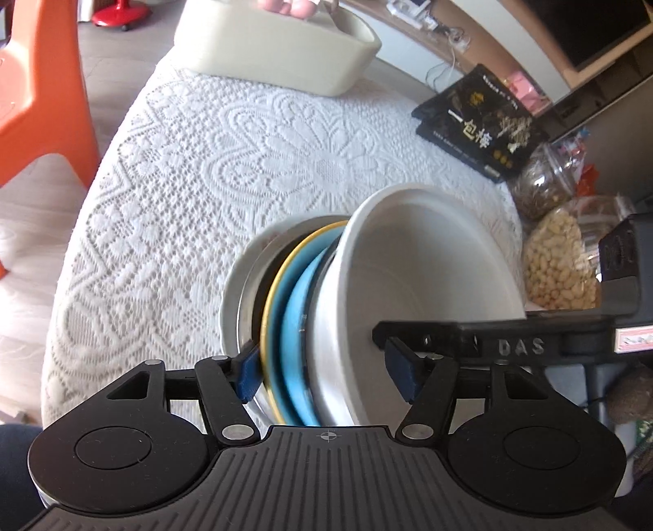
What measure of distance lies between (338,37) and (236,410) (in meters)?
0.354

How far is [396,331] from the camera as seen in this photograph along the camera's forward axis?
5.77 inches

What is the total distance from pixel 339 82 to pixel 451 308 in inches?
12.43

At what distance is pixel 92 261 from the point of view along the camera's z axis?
0.177 m

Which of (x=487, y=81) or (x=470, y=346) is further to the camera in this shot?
(x=487, y=81)

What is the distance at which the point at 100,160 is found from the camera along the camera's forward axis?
522 mm

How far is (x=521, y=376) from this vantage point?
7.5 centimetres

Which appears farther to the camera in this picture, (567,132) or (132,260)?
(567,132)

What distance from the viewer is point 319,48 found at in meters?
0.278

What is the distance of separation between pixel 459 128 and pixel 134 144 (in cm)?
46.1

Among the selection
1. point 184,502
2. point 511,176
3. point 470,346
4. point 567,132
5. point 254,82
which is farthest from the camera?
point 567,132

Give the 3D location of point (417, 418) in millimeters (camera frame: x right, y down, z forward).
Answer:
(22, 36, 65)

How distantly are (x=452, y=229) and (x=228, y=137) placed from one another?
0.760ft

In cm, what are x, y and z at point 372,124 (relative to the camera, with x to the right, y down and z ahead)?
(6.5, -20.6, 39.7)

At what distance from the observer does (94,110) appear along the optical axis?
582 millimetres

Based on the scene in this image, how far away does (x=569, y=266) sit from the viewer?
381 mm

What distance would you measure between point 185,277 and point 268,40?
258mm

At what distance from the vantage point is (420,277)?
0.574 ft

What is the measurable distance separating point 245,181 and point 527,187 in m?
0.540

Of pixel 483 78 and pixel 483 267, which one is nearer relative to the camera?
pixel 483 267

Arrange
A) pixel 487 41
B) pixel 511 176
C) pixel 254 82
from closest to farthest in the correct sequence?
pixel 254 82
pixel 511 176
pixel 487 41

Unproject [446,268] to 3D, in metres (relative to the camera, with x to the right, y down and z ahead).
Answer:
(0.070, -0.001, 0.170)

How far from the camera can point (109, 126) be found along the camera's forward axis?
598 mm
